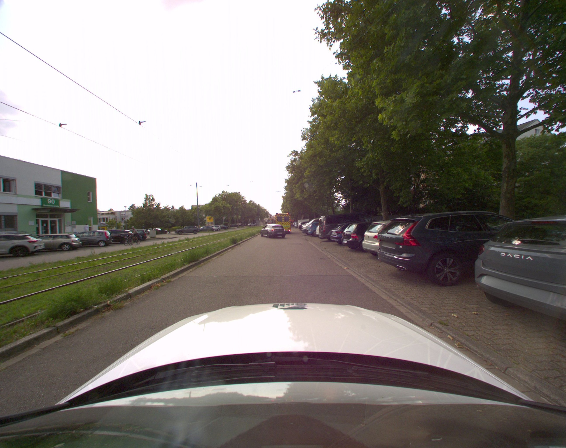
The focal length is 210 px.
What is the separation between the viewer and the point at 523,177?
2411 cm

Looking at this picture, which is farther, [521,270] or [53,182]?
[53,182]

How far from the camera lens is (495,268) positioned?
3.17 m

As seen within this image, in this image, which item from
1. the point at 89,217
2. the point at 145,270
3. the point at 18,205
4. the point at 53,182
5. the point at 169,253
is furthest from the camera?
the point at 89,217

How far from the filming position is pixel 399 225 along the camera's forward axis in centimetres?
510

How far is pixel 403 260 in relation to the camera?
197 inches

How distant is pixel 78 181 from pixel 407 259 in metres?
42.1

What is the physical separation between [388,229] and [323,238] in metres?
10.9

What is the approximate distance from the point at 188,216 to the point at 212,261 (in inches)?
2078

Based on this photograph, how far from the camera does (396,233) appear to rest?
5.18m

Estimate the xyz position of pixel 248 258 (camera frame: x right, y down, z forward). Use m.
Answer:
(-1.70, 1.55, 9.28)

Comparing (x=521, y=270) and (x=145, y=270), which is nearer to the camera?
(x=521, y=270)

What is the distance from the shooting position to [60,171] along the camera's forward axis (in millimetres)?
27925

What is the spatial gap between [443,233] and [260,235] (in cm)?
2158

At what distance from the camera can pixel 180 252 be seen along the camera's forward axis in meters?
11.5

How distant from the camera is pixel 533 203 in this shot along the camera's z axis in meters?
22.3

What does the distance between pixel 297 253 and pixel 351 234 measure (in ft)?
9.19

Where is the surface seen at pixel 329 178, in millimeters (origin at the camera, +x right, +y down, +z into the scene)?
(3473, -3564, 17327)

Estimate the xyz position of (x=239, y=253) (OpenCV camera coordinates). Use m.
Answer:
(-2.44, 1.55, 10.91)

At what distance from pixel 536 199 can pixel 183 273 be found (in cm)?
3383

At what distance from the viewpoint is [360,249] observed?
1023 cm

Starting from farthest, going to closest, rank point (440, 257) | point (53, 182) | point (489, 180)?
point (53, 182) > point (489, 180) > point (440, 257)

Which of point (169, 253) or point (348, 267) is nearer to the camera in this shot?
point (348, 267)
